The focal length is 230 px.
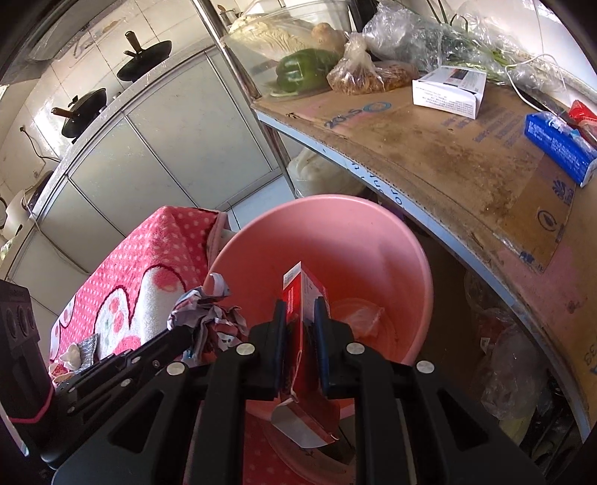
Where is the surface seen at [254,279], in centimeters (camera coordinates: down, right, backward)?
(4.2, -5.7, -27.9)

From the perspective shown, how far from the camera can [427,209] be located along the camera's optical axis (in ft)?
0.423

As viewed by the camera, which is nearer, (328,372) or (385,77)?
(328,372)

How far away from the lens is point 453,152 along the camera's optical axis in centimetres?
12.9

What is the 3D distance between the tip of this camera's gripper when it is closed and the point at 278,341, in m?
0.047

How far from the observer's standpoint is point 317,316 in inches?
4.05

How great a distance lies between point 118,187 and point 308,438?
42.96 inches

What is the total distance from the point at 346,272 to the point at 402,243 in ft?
0.473

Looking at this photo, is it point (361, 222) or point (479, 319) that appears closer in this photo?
point (361, 222)

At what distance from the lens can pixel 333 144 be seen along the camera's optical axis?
0.208 m

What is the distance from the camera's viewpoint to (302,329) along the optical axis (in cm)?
9.9

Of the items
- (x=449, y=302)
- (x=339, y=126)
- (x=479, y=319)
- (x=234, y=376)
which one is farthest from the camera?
(x=449, y=302)

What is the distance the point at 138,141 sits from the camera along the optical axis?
68.1 cm

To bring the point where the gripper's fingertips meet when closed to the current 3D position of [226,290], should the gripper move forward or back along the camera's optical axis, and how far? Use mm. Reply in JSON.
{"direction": "forward", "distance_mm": 39}

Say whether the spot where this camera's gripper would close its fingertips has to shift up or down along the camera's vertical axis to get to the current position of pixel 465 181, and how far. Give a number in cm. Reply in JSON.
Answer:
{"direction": "up", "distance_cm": 7.7}

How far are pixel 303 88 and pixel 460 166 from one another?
0.929 ft

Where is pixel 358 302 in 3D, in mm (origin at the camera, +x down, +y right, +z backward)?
(94, 96, -361)

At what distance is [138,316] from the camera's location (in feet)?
0.649

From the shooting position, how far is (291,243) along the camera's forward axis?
0.951 ft

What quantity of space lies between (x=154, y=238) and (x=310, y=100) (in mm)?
296

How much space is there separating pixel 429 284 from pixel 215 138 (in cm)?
95.7

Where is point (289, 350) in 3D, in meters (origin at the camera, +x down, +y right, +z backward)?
(0.045, -0.005, -0.091)

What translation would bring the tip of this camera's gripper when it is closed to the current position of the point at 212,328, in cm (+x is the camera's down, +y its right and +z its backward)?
(2.4, -6.6, -2.2)

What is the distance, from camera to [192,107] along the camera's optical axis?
0.710 meters

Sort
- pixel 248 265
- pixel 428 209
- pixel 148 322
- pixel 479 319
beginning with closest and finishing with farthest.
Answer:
1. pixel 428 209
2. pixel 148 322
3. pixel 248 265
4. pixel 479 319

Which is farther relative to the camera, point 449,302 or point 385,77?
point 449,302

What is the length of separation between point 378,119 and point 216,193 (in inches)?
37.55
